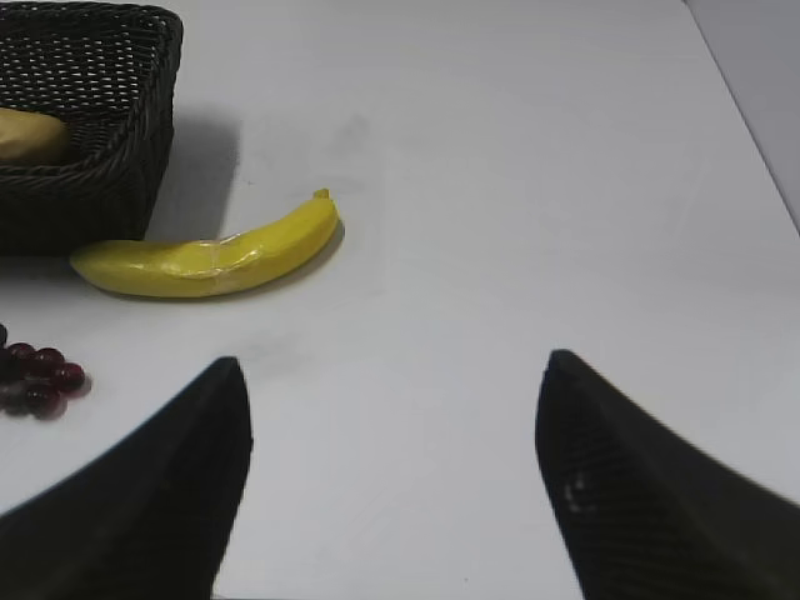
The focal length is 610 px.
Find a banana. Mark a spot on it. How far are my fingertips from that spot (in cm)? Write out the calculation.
Where the fingertips would meet: pixel (396, 405), depth ≈ 12.1 cm
Banana: pixel (213, 256), depth ≈ 40.0 cm
Ahead = object depth − fingertip depth = 40.0 − 12.1 = 27.9 cm
Right of the fingertips ≈ -12.2 cm
Down from the fingertips ≈ -3.9 cm
Straight-line distance = √(ahead² + right² + down²) = √(27.9² + (-12.2)² + (-3.9)²) = 30.7 cm
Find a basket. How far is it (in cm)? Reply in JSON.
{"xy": [99, 174], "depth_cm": 35.8}
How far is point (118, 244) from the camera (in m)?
0.407
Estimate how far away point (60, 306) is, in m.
0.411
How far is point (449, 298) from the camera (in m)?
0.414
